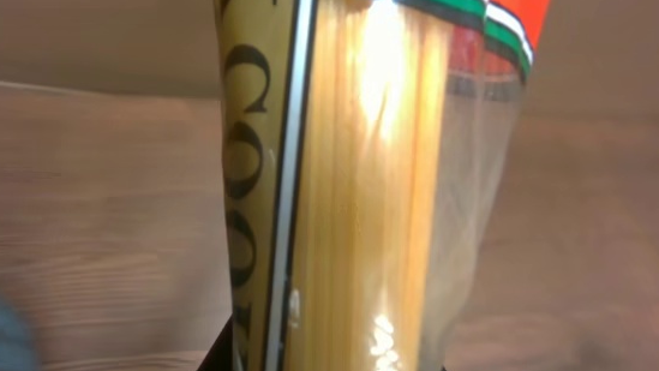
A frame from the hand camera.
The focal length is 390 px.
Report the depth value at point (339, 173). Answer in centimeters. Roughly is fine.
Approximately 5 centimeters.
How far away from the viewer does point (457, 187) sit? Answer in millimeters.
About 62 millimeters.
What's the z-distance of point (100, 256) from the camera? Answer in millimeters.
484 millimeters.
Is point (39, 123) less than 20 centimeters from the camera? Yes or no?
no
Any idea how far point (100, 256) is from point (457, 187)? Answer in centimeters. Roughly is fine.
About 53 centimeters, straight-line.
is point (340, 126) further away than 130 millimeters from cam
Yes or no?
no
